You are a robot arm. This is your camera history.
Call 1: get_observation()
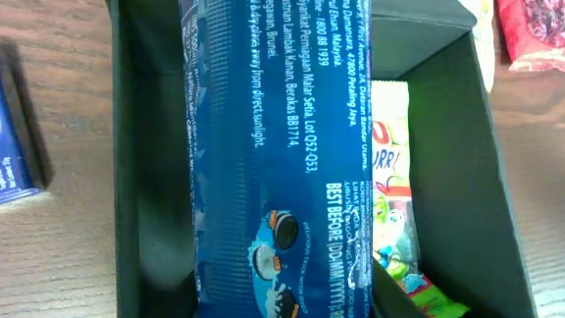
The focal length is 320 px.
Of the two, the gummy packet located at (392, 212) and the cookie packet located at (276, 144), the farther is the gummy packet.
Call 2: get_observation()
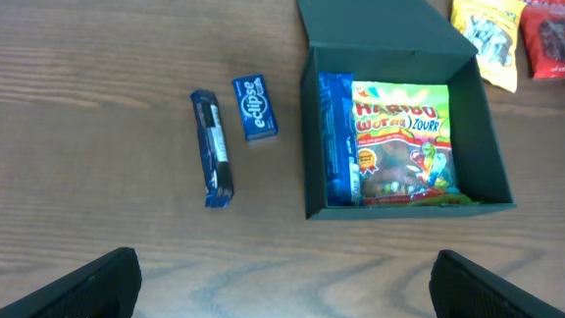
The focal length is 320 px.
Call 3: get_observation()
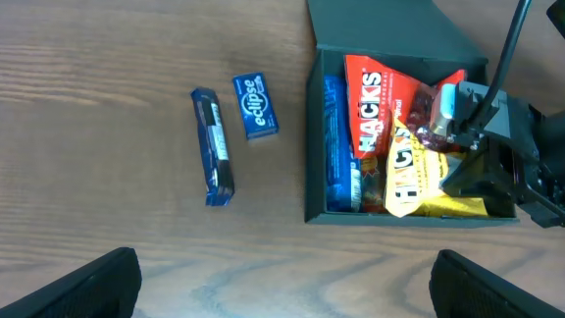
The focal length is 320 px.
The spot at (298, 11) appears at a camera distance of 0.46 m.
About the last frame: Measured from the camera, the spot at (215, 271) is 0.34 m away.
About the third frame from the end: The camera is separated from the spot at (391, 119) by 0.23 m.
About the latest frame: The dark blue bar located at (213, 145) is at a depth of 0.35 m.
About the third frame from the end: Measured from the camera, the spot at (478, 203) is 0.19 m away.
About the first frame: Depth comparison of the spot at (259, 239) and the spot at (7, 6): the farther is the spot at (7, 6).
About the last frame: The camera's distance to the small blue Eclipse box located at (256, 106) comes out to 0.38 m.
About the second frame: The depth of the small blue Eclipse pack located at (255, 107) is 0.38 m.
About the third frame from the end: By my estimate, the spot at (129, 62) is 0.16 m from the camera.
